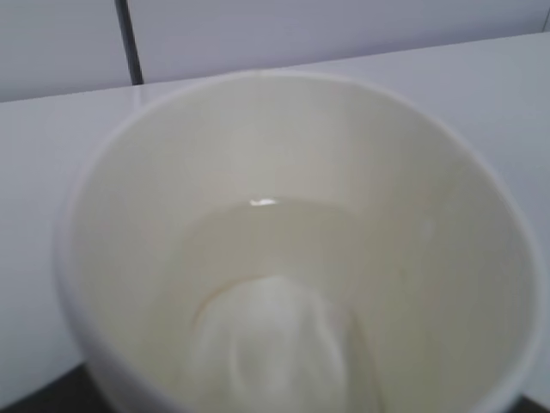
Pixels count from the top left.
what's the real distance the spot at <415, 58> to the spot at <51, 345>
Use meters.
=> 0.311
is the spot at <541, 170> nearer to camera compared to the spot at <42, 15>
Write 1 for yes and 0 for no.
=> 1
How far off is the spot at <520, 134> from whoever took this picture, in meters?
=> 0.245
